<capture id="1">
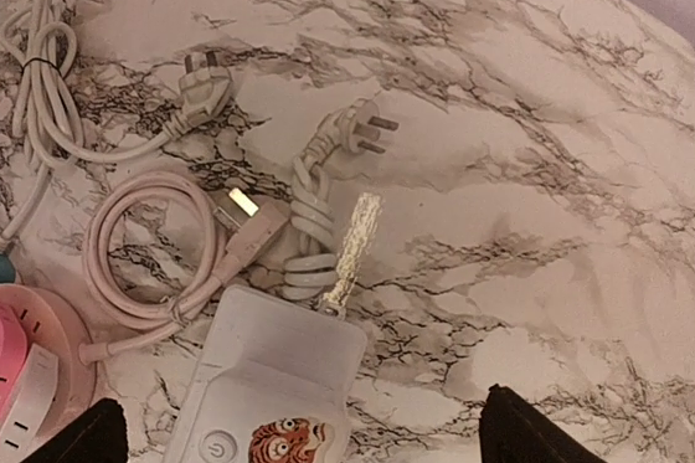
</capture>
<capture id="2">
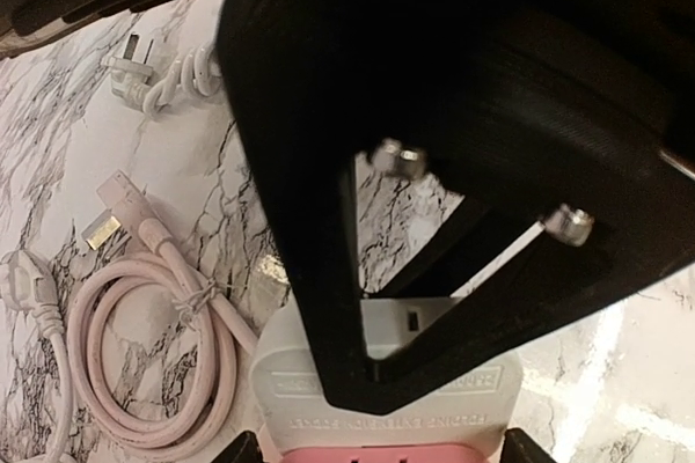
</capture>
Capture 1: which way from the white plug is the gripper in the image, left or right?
Right.
